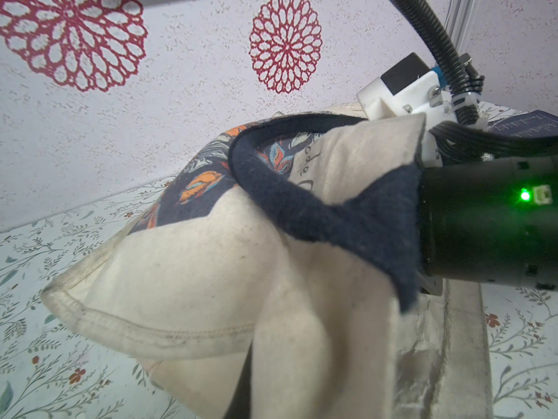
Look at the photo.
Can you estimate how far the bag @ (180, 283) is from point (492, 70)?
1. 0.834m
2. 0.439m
1
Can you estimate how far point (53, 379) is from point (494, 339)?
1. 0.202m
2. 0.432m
2
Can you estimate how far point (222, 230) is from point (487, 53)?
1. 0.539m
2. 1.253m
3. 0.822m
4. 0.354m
3
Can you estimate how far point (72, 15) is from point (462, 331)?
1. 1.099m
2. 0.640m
2
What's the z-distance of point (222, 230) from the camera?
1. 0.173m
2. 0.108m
2
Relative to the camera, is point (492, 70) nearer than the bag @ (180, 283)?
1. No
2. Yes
1
